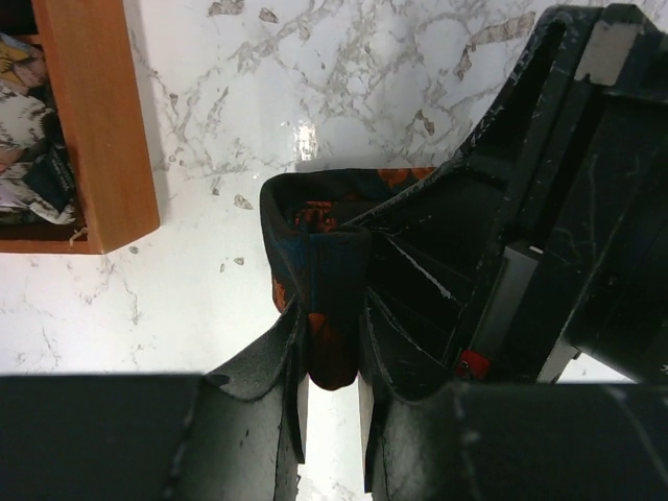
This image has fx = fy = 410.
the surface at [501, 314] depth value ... 9.7cm.
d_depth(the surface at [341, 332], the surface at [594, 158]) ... 5.2cm.
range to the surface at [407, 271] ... 14.2cm.
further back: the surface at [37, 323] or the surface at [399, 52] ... The surface at [37, 323].
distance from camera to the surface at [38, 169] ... 15.8cm.
